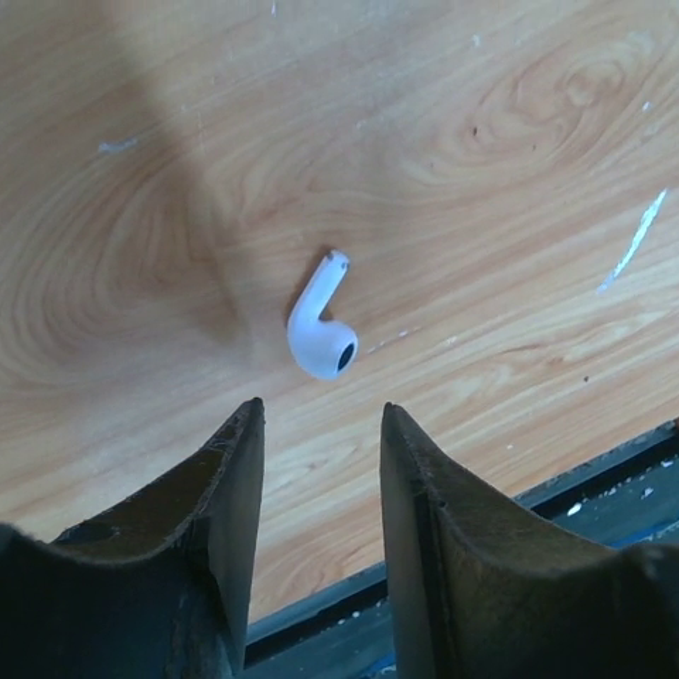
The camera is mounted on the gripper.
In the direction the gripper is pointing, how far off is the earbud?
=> 0.6 inches
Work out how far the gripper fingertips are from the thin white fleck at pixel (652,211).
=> 4.4 inches
